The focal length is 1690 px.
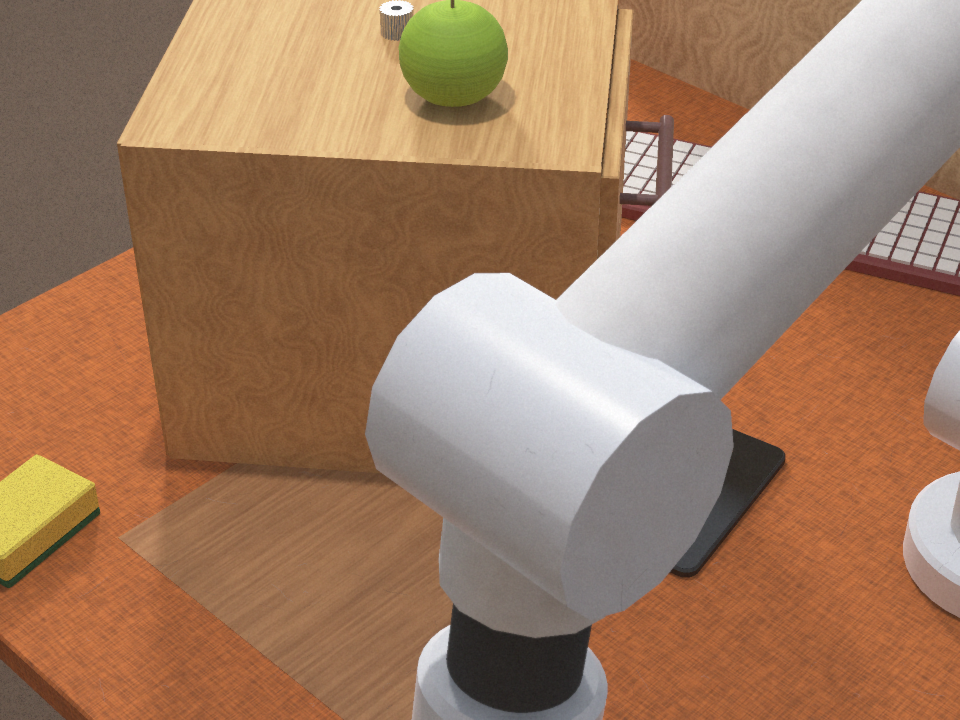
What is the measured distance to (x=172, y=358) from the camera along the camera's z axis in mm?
1202

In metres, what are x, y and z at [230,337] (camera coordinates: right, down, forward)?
(-0.175, -0.016, 1.184)

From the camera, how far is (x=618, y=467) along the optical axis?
61.4cm

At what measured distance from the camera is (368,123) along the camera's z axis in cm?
111.7

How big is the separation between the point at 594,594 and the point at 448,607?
1.666 feet

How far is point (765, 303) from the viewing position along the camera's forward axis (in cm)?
67.7

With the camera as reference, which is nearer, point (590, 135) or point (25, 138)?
point (590, 135)

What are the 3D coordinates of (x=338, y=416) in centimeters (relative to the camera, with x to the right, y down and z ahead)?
(-10.2, 4.1, 121.9)

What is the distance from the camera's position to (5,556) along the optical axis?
1.14 metres

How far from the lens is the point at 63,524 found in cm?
118.3

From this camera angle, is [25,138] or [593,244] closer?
[593,244]

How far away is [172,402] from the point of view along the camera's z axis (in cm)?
122.8

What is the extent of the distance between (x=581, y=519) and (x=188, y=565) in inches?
24.32

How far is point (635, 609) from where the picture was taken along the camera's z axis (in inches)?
44.93

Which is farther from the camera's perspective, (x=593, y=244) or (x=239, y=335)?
(x=239, y=335)

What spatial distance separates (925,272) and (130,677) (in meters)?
0.74

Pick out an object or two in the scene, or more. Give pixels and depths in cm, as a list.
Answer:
- gear [394,18]: 119.7 cm

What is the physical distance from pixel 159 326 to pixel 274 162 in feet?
0.55
